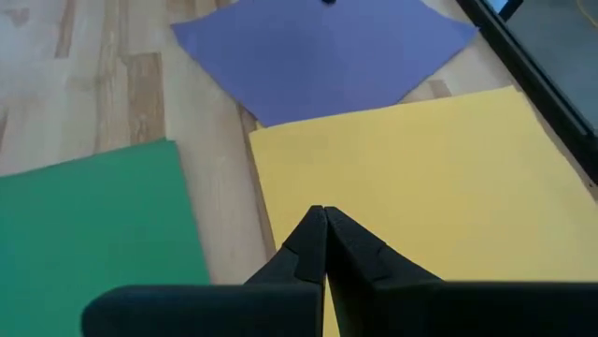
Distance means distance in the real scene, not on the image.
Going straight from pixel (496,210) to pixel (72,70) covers 434mm.
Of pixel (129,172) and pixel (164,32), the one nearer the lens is pixel (129,172).
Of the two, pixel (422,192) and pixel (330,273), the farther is pixel (422,192).
